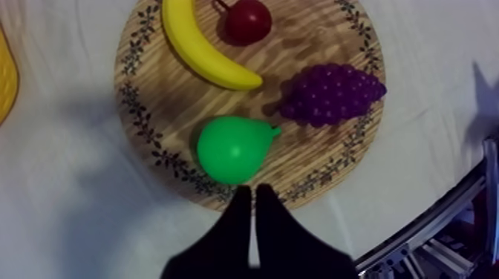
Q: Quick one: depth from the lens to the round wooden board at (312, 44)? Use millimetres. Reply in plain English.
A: The round wooden board at (312, 44) has a depth from the camera of 340 mm.
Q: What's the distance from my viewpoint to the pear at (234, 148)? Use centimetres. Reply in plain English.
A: The camera is separated from the pear at (234, 148) by 28.0 cm.
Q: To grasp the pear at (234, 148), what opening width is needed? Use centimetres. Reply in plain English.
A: The pear at (234, 148) measures 7.0 cm across.
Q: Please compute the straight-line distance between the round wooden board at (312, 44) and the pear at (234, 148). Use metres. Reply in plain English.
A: The straight-line distance between the round wooden board at (312, 44) and the pear at (234, 148) is 0.169 m.
